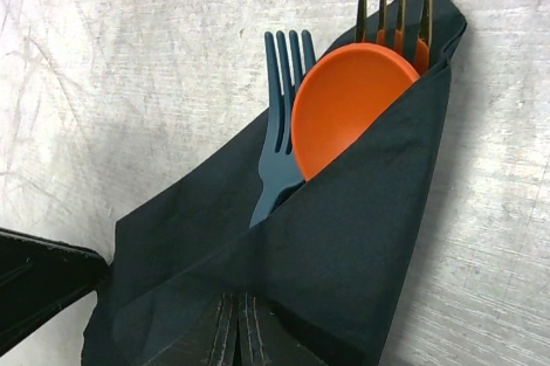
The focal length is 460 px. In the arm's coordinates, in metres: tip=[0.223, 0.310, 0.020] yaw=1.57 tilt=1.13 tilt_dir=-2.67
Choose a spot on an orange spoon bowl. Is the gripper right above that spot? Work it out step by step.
Orange spoon bowl: at (355, 82)
Where the gripper would land: (262, 297)
Error right in the picture ~ 0.047 m
Error up in the picture ~ 0.059 m
Picture right, in the arm's axes = (cos(yaw), sin(yaw)) = (cos(1.57), sin(1.57)) = (0.001, 1.000)
Picture up, in the arm's axes = (-sin(yaw), cos(yaw)) = (-1.000, 0.001)
Move = error right * picture right + error up * picture up = 0.047 * (0.001, 1.000) + 0.059 * (-1.000, 0.001) = (-0.059, 0.047) m
New position = tip + move = (0.223, 0.310) + (-0.059, 0.047) = (0.164, 0.357) m
Length of the move = sqrt((-0.059)**2 + 0.047**2) = 0.075 m
Lined up (within 0.02 m)? 0.075 >= 0.02, so no
